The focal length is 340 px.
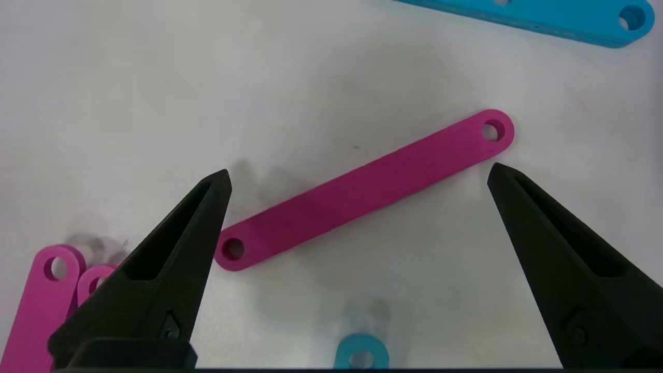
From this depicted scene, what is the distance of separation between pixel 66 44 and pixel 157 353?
0.15 m

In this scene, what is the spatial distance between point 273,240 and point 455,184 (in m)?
0.08

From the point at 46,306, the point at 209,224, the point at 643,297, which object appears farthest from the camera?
the point at 46,306

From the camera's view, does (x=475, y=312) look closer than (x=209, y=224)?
No

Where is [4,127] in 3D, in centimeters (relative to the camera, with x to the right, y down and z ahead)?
(-14.3, -2.8, 14.6)

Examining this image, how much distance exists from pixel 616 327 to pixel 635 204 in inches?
3.73

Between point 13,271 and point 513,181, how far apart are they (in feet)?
0.66

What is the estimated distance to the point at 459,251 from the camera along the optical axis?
136 mm

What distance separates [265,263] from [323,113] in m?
0.07

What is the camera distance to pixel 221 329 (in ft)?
0.45

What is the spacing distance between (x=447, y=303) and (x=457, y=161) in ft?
0.19

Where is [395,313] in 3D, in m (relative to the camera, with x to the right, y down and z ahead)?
(0.025, 0.049, 0.136)

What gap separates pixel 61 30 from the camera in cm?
14.7

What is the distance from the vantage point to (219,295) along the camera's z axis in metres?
0.14

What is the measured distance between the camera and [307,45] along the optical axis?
14.3 centimetres

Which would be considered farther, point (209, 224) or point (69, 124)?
point (69, 124)

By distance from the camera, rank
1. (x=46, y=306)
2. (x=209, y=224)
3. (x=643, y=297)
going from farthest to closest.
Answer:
(x=46, y=306)
(x=209, y=224)
(x=643, y=297)

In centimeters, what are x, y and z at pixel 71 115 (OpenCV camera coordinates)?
(-11.4, -3.3, 14.5)

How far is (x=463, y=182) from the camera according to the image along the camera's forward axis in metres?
0.14

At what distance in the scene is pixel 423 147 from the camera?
5.19 inches

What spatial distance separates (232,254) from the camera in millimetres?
137

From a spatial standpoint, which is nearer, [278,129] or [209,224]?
[209,224]

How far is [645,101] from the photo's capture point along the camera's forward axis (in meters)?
0.14
